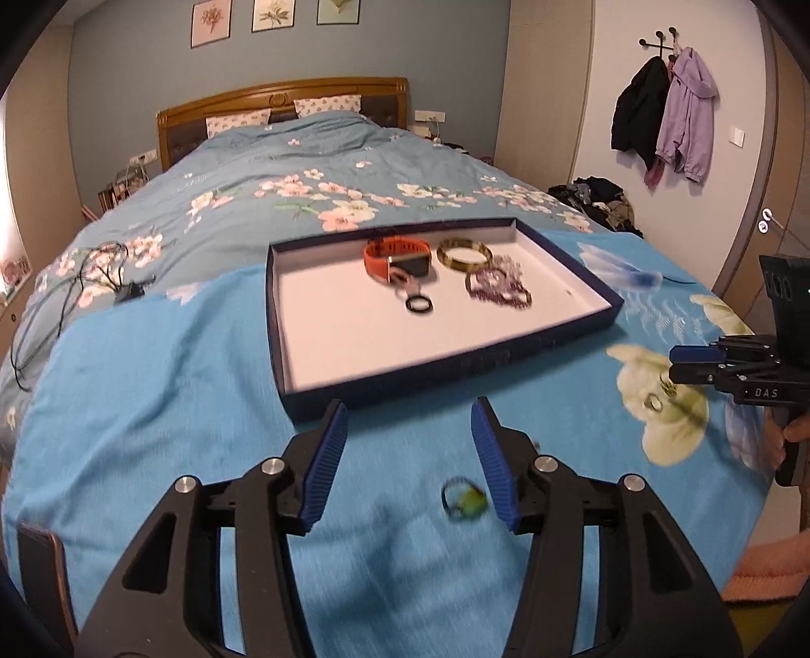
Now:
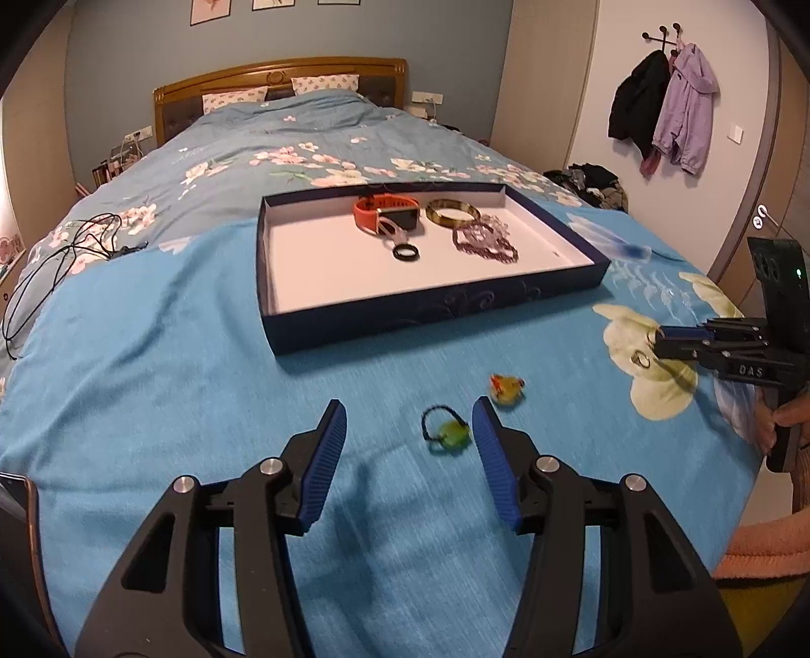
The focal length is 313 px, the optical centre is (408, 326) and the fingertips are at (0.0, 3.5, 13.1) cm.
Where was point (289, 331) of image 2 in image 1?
[307, 403]
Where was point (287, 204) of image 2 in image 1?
[295, 250]
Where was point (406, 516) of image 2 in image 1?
[427, 578]
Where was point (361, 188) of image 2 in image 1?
[370, 231]
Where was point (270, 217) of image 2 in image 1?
[278, 265]
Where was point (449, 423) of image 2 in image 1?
[467, 492]
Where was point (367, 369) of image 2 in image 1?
[386, 437]
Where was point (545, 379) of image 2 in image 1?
[560, 436]
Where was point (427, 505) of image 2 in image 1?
[447, 569]
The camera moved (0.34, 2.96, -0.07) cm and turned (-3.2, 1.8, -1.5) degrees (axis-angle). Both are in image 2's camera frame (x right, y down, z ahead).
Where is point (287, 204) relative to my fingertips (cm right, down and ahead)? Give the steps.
Match in image 1: (295, 250)
Lens distortion: too large to triangulate
Depth ≈ 28.2 cm
Right of the camera ≈ -12.2 cm
Down from the camera ≈ -12.3 cm
Offset = (right, down, depth) − fingertips = (-12.2, -12.3, 28.2) − (0.0, 3.5, 13.1) = (-12.2, -15.8, 15.1) cm
Would the fingertips close on that exact spot? no
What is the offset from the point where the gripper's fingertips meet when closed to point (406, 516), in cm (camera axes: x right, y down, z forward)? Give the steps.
Match in image 1: (427, 578)
Lens distortion: too large to triangulate
Depth ≈ 11.7 cm
Right of the camera ≈ -0.1 cm
Down from the camera ≈ 8.2 cm
Offset = (right, down, depth) − fingertips = (-0.1, 8.2, 11.7) − (0.0, 3.5, 13.1) = (-0.1, 4.7, -1.4) cm
Would the fingertips close on that exact spot? no
